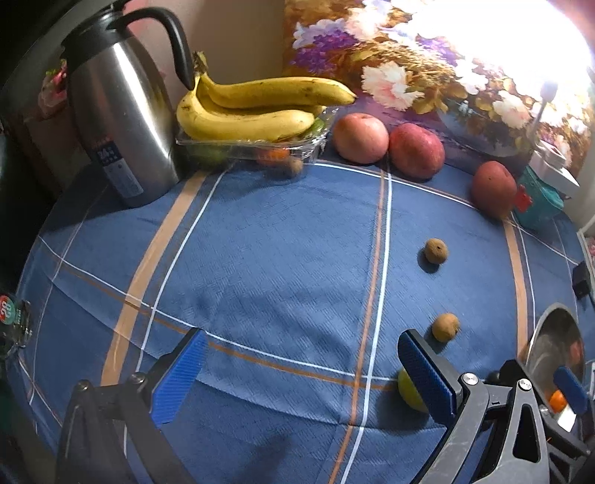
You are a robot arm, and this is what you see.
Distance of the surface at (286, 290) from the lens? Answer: Around 194 mm
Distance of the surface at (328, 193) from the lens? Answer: Around 244 mm
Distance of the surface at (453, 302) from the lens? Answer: Around 187 mm
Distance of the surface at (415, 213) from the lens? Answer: Around 234 mm
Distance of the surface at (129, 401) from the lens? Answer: Around 50 mm
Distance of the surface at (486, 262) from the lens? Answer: Around 206 mm
